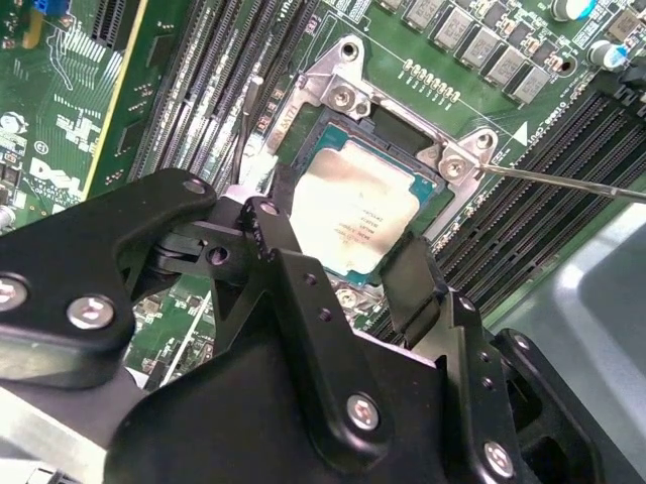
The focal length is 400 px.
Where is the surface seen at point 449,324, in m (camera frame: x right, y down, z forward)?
(0.034, 0.022, 0.106)

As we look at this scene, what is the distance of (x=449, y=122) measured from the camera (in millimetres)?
139

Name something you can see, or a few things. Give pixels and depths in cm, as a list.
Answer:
- cpu (352, 212): 15.0 cm
- thin retention lever (565, 182): 10.8 cm
- processor socket (344, 97): 13.3 cm

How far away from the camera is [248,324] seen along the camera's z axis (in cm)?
9.3

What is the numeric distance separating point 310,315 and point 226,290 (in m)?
0.04

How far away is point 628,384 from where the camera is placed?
4.95 inches

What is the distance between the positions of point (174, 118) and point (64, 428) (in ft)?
0.37

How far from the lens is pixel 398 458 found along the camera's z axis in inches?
2.62

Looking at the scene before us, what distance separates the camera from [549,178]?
114mm

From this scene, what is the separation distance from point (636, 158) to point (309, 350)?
0.466 ft

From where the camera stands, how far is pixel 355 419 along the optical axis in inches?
2.38

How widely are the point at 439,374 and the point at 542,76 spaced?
9.9 centimetres

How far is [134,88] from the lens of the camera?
11.5 cm

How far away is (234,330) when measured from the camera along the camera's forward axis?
9.8 centimetres

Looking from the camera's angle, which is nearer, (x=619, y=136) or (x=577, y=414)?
(x=577, y=414)

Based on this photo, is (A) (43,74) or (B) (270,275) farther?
(A) (43,74)

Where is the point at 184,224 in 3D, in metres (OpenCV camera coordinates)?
(-0.034, -0.004, 0.098)
